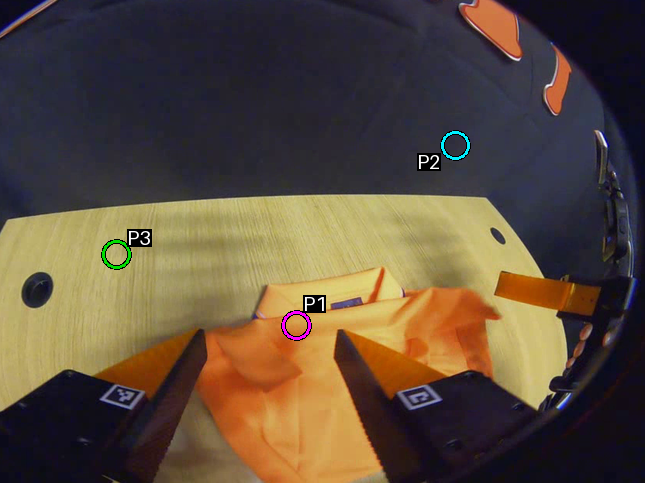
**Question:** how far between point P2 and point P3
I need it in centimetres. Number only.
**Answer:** 56.2

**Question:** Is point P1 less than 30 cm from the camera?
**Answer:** yes

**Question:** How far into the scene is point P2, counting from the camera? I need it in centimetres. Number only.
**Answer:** 38.0

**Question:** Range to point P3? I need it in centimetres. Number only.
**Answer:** 21.1

